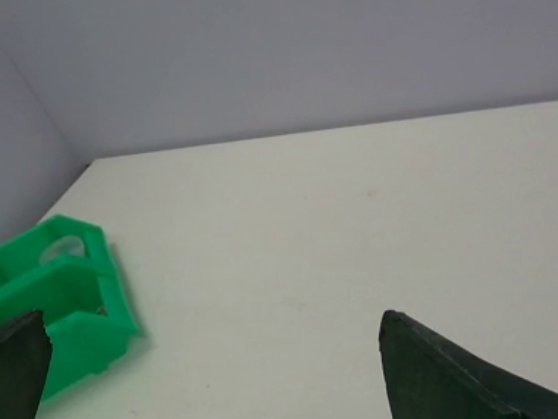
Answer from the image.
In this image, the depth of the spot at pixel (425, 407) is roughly 11.4 cm.
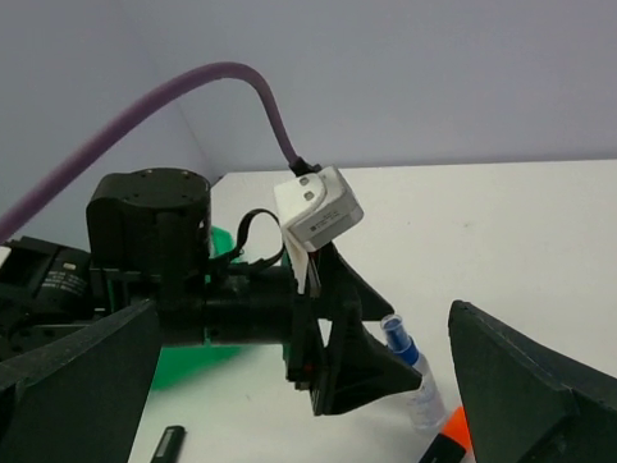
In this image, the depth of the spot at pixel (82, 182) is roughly 88.5 cm.
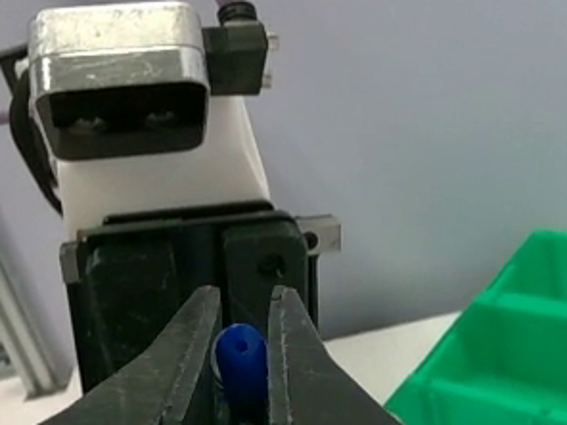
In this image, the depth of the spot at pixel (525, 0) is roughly 68.9 cm.
